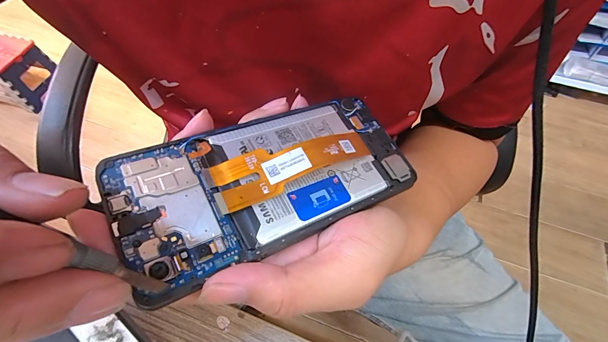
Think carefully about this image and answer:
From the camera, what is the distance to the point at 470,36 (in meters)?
0.21

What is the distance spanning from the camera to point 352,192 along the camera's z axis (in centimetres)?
17.4

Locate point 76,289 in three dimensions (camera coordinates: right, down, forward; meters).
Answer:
(-0.066, 0.035, 0.091)

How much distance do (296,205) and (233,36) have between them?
13.3 cm

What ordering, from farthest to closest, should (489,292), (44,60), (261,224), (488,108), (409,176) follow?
(44,60)
(489,292)
(488,108)
(409,176)
(261,224)

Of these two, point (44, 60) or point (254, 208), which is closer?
point (254, 208)

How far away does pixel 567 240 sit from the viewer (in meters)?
1.05

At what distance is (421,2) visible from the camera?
0.20 m

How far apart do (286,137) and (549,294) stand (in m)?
1.18

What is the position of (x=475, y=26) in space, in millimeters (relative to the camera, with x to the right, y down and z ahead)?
(116, -98, 211)

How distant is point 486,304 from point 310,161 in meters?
0.37

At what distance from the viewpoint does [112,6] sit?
0.658 ft

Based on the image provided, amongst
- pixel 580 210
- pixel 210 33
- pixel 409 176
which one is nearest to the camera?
pixel 409 176

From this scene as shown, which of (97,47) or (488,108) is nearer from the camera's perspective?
(97,47)

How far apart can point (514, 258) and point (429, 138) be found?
3.187 feet

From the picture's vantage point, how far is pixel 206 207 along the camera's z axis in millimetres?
149

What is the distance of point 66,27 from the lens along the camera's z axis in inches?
9.10

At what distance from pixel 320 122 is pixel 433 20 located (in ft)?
0.32

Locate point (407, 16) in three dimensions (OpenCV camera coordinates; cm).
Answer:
(6.7, -10.0, 20.2)

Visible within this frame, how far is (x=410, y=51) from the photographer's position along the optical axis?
21.6 cm

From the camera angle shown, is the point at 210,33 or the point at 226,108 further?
the point at 226,108

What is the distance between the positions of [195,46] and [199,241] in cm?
14.9

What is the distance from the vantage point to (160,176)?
0.492 feet
